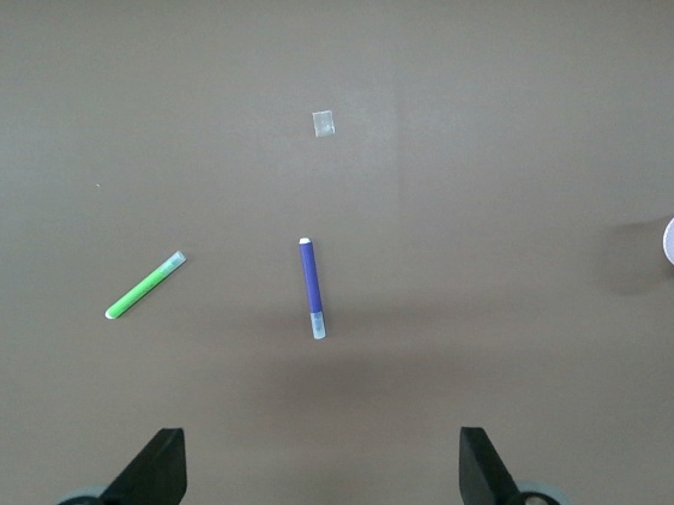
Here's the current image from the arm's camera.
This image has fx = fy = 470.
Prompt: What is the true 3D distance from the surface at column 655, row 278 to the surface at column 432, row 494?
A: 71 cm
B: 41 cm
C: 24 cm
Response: B: 41 cm

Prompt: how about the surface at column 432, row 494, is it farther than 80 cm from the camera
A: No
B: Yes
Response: A: No

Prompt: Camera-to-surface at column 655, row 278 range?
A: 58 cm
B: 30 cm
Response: A: 58 cm

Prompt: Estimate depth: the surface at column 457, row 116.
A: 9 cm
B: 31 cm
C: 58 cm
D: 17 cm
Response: C: 58 cm

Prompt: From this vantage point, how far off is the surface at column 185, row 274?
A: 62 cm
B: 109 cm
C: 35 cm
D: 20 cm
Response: A: 62 cm

